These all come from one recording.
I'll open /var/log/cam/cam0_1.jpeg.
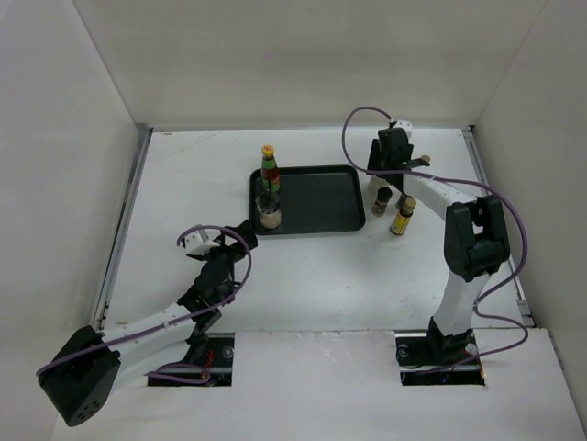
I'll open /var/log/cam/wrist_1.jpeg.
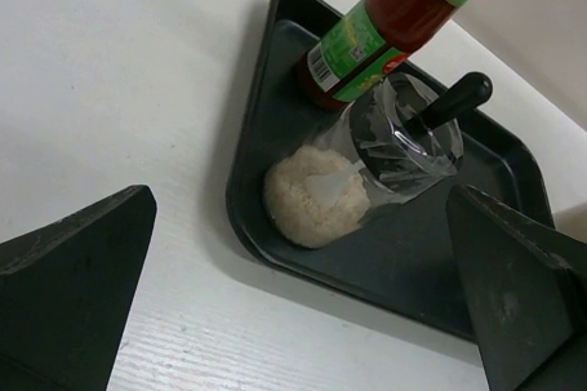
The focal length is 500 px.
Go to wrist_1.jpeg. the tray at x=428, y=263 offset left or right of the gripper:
9.1 cm right
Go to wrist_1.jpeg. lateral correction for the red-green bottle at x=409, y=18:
Right
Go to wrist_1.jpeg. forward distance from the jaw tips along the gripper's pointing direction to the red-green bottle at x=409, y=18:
18.2 cm
